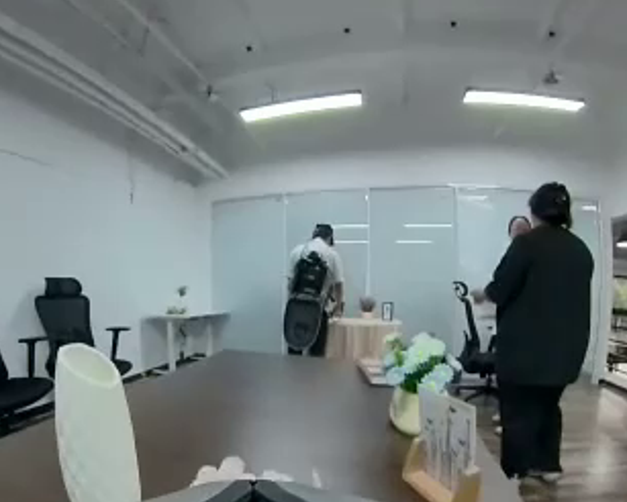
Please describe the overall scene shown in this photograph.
The photograph shows an office-like room with white walls, frosted glass panels and two bright ceiling lights. A dark table in the foreground holds a vase of pale flowers and a small stand with a wooden base. Several people are standing farther back, among black office chairs and smaller tables.
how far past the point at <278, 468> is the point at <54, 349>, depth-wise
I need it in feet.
4.1
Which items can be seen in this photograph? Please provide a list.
The view includes a dark table, a vase of flowers, a stand with a wooden base, black office chairs, smaller tables, glass panels, ceiling lights and several people.
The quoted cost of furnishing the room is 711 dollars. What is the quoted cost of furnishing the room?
The quoted cost of furnishing the room is 711 dollars.
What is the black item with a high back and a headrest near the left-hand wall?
An office chair.
